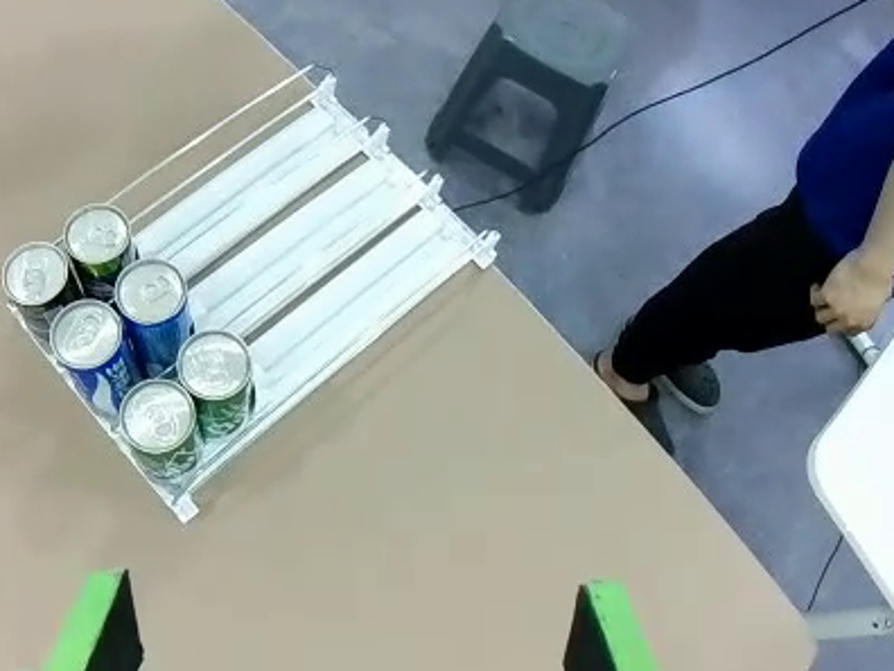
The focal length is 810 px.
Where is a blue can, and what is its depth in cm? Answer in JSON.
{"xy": [152, 303], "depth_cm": 56.0}
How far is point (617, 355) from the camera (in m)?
1.612
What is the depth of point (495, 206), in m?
1.824
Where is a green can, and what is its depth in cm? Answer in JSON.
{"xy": [213, 367], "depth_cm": 55.1}
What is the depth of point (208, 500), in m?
0.663
